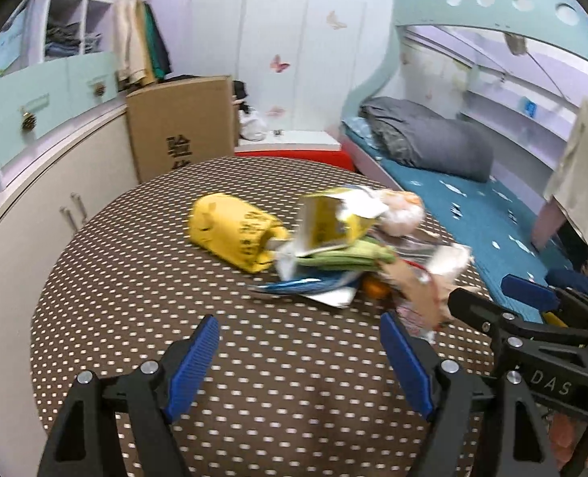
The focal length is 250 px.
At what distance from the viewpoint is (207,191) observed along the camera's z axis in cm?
35.7

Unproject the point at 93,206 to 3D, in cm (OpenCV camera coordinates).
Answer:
(-65.7, -11.5, 61.4)

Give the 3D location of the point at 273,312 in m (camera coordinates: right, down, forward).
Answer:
(-0.018, 0.065, 0.209)

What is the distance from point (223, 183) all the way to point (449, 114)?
7.452ft

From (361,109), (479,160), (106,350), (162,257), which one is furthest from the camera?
(361,109)

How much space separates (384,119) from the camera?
1320 mm

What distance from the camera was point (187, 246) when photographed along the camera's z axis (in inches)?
10.33

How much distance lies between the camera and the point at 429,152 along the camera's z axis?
119.5 centimetres

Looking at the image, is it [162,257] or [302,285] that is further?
[162,257]

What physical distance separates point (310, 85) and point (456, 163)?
1092 mm

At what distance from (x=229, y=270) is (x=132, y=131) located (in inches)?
38.68

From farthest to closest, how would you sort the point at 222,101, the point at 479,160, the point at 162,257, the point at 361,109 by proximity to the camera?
1. the point at 361,109
2. the point at 479,160
3. the point at 222,101
4. the point at 162,257

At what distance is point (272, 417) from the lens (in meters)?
0.14

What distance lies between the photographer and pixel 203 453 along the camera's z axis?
111 millimetres

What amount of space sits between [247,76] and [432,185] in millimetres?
1312

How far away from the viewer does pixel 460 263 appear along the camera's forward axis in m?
0.22

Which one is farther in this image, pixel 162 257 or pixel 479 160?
pixel 479 160

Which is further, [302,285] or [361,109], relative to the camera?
[361,109]

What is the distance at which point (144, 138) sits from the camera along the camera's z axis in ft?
2.81

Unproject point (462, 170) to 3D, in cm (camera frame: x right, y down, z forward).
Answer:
(106.7, -44.7, 127.2)

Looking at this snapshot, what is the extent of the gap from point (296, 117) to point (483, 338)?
5.714ft

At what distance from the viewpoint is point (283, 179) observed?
0.40 metres

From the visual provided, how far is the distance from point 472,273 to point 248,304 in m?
0.28
